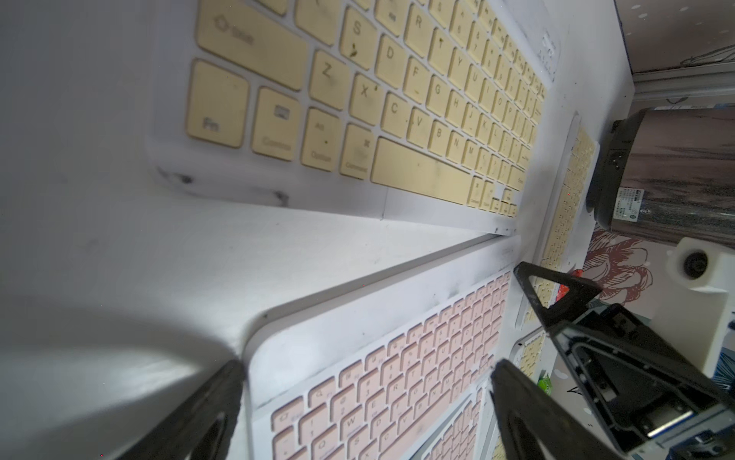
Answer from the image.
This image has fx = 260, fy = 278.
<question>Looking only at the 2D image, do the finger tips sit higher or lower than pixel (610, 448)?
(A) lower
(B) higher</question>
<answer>(B)</answer>
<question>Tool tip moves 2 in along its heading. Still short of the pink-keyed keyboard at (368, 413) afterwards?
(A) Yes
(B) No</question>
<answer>(B)</answer>
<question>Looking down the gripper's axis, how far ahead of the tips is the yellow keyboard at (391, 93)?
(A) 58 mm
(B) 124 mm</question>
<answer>(A)</answer>
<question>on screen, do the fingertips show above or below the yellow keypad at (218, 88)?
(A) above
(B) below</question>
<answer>(B)</answer>
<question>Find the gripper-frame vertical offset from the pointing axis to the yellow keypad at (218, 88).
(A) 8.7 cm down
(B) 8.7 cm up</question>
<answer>(B)</answer>
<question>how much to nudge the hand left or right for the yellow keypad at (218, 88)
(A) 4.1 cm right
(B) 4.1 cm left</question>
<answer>(B)</answer>
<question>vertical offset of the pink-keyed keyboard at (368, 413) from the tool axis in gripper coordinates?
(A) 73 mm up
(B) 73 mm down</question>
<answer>(B)</answer>
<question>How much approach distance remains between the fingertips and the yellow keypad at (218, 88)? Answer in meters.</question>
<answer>0.017 m</answer>
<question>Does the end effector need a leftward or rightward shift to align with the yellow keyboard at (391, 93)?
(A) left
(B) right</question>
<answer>(B)</answer>
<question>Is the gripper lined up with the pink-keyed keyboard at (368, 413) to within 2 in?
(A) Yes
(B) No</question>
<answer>(B)</answer>
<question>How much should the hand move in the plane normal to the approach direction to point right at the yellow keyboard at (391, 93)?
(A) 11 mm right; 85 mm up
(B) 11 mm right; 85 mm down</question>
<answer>(A)</answer>
